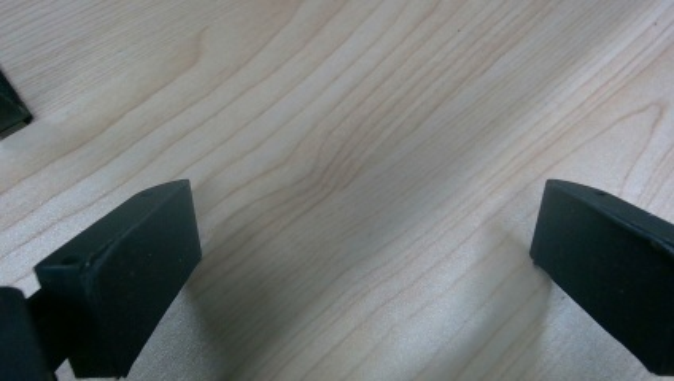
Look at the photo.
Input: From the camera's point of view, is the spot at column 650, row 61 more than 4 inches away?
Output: Yes
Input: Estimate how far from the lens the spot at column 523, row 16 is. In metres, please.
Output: 0.166 metres
